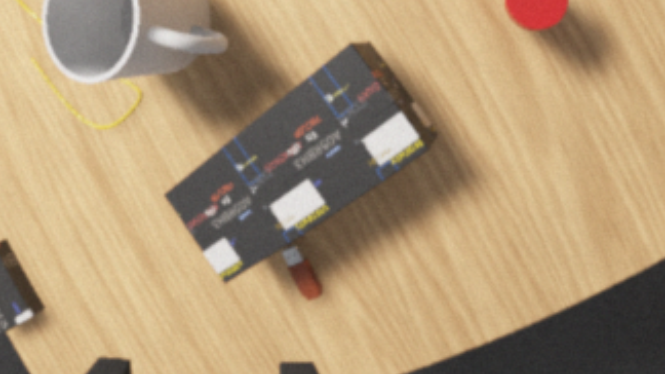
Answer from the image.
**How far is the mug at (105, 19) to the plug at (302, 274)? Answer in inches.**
9.3 inches.

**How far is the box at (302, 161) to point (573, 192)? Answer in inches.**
6.8 inches.

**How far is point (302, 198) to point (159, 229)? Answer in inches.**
6.3 inches.

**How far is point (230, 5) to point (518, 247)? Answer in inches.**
10.0 inches.

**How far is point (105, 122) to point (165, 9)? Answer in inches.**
5.7 inches.

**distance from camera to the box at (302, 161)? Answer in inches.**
12.9 inches.

